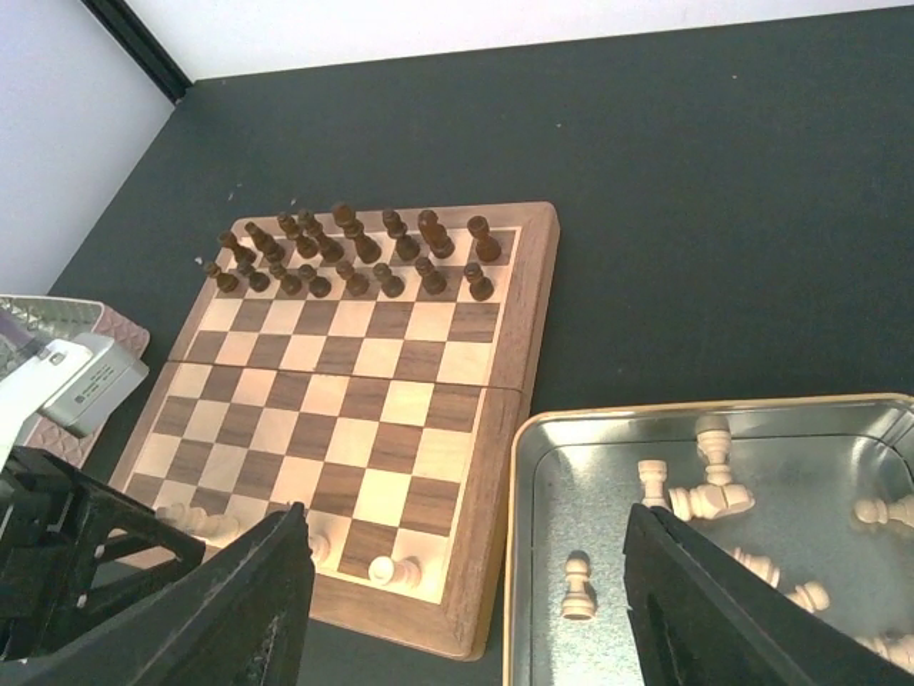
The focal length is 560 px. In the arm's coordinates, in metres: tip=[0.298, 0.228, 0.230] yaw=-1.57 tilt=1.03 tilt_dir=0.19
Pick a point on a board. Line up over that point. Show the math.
Board: pixel (373, 408)
Going straight down, the gripper lands at: (600, 633)
Error right in the image: about -0.121 m
Error up in the image: about 0.128 m
Image right, in the arm's axes = (cos(yaw), sin(yaw)) = (cos(-1.57), sin(-1.57)) = (0.001, -1.000)
Image up, in the arm's axes = (-sin(yaw), cos(yaw)) = (1.000, 0.001)
Move = error right * image right + error up * image up = -0.121 * (0.001, -1.000) + 0.128 * (1.000, 0.001) = (0.128, 0.121) m
New position = tip + move = (0.298, 0.228) + (0.128, 0.121) = (0.426, 0.349) m
Length of the move = sqrt(0.128^2 + 0.121^2) = 0.176 m
Lined up before the move (within 0.02 m)? 0.176 >= 0.02, so no
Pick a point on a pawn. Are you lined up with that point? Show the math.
Pawn: pixel (480, 285)
Going straight down, the gripper lands at: (600, 633)
Error right in the image: about -0.046 m
Error up in the image: about 0.197 m
Image right, in the arm's axes = (cos(yaw), sin(yaw)) = (cos(-1.57), sin(-1.57)) = (0.001, -1.000)
Image up, in the arm's axes = (-sin(yaw), cos(yaw)) = (1.000, 0.001)
Move = error right * image right + error up * image up = -0.046 * (0.001, -1.000) + 0.197 * (1.000, 0.001) = (0.197, 0.046) m
New position = tip + move = (0.298, 0.228) + (0.197, 0.046) = (0.495, 0.274) m
Length of the move = sqrt(0.197^2 + 0.046^2) = 0.202 m
Lined up (within 0.02 m)? 0.202 >= 0.02, so no
